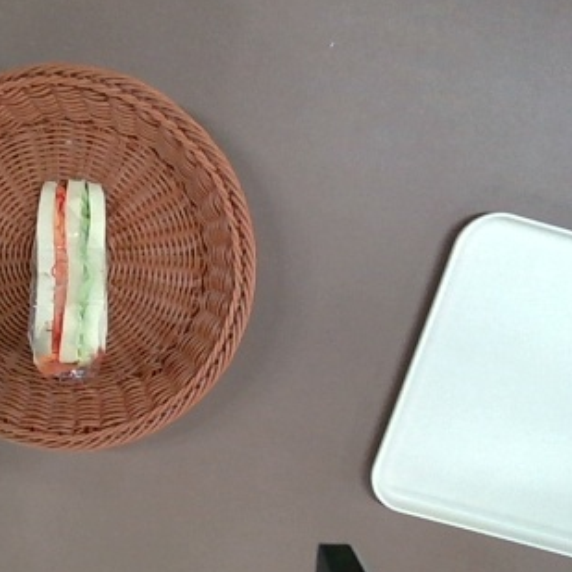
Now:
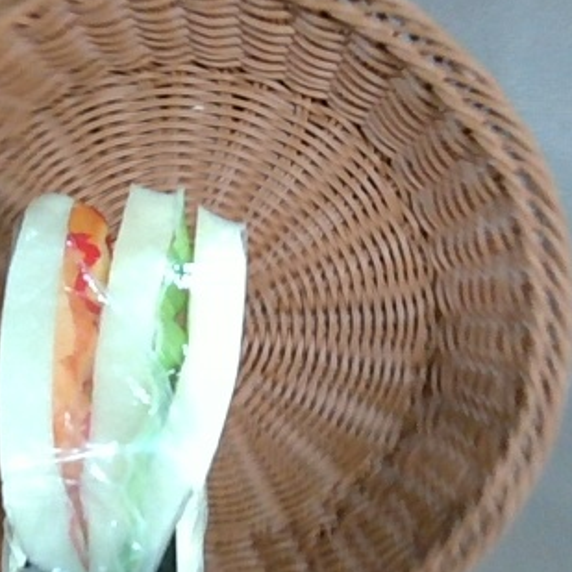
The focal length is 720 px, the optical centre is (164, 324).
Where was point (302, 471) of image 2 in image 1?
[143, 340]
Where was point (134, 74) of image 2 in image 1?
[34, 126]
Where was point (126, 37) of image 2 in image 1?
[28, 109]
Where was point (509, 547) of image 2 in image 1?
[264, 381]
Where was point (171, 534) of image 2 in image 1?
moved
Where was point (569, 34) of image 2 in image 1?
[261, 97]
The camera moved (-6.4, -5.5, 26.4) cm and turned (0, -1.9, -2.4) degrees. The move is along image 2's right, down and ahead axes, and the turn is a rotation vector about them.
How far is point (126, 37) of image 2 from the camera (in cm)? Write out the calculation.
In image 1: (28, 109)
Lens distortion: small
Without the rotation = (28, 109) rotated by (0, 1.9, 2.4) degrees = (62, 105)
Shift in y = 105 - 37 = 68 px
Pixels from centre = 105 - 324 = -219 px
Depth = (focal length × move down - pixels from centre × move ahead) / shift = (720 × (-5.5) - (-219) × 26.4) / 68 = (-3960 - (-5781.6)) / 68 = 1821.6 / 68 = 26.8 cm
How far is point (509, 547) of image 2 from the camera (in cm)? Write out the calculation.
In image 1: (264, 381)
Lens distortion: small
Without the rotation = (264, 381) rotated by (0, 1.9, 2.4) degrees = (286, 386)
Shift in x = 286 - 509 = -223 px
Pixels from centre = 286 - 164 = 122 px
Depth = (focal length × move right - pixels from centre × move ahead) / shift = (720 × (-6.4) - 122 × 26.4) / (-223) = (-4608 - 3220.8) / (-223) = -7828.8 / (-223) = 35.1 cm
